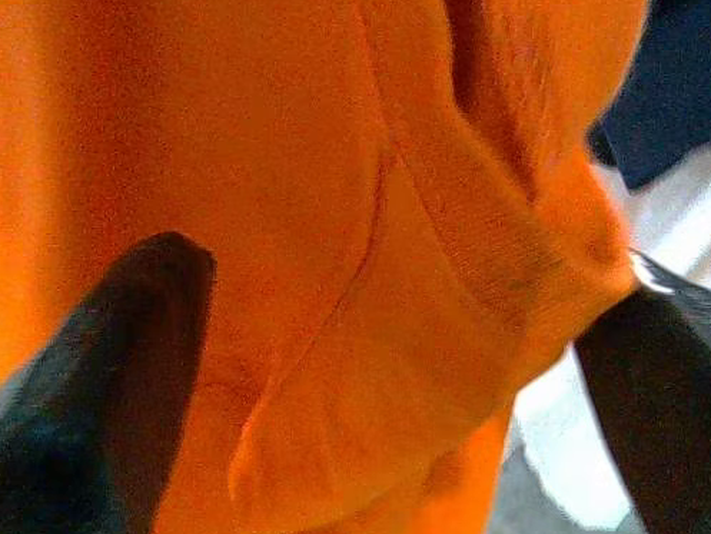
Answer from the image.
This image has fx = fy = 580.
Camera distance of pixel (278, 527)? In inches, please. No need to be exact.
About 5 in
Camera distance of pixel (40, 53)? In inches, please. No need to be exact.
About 4 in
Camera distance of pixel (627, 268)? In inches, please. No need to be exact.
About 3 in
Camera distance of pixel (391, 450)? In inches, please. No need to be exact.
About 4 in
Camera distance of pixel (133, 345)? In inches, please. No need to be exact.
About 3 in
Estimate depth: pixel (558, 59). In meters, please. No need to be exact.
About 0.06 m
